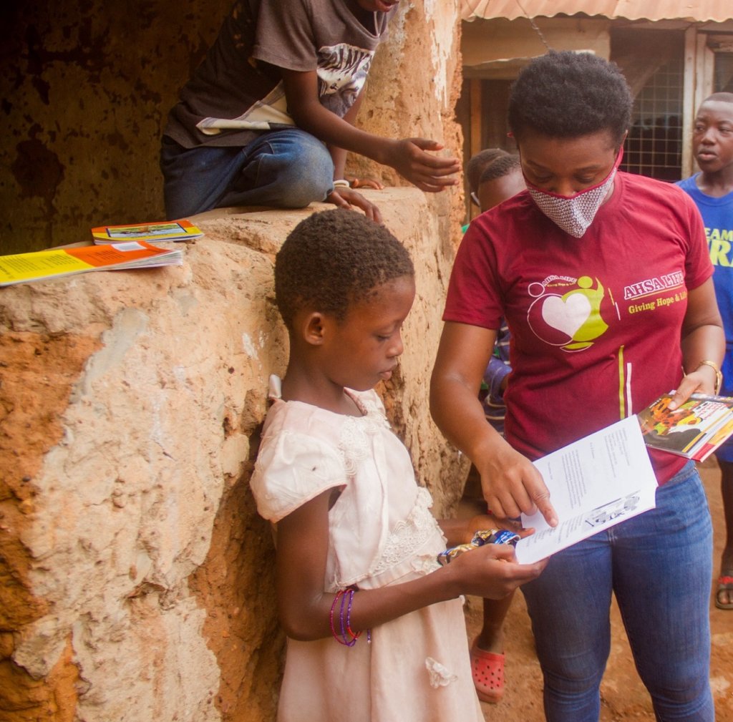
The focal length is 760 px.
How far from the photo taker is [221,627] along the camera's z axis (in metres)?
1.49

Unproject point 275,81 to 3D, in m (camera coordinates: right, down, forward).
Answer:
(-0.29, -0.88, 2.40)

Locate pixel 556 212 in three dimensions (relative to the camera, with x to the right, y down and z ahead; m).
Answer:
(0.41, -0.32, 1.65)

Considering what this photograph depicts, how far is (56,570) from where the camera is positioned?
1.08m

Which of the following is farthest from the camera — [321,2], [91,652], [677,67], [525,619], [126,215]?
[677,67]

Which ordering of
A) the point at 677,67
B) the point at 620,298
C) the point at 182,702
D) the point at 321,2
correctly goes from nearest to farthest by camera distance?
the point at 182,702
the point at 620,298
the point at 321,2
the point at 677,67

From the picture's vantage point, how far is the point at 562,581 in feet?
5.69

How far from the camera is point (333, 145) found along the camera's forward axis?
256 centimetres

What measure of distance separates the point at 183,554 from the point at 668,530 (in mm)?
1047

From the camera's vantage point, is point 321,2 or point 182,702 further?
point 321,2

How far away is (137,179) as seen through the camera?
3.76m

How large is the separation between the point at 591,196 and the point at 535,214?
5.6 inches

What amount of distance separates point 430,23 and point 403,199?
1.20 metres

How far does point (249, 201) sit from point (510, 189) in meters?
1.49

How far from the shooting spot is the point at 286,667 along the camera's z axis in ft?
5.30

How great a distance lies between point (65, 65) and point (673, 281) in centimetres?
316

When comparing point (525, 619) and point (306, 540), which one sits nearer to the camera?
point (306, 540)

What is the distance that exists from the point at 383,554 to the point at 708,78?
7.14 meters

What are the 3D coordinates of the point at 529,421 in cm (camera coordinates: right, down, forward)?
(38, 14, 177)

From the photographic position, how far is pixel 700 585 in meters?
1.72

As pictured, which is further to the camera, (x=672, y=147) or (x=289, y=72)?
(x=672, y=147)

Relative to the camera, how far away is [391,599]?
4.75 feet

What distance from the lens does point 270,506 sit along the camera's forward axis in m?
1.36
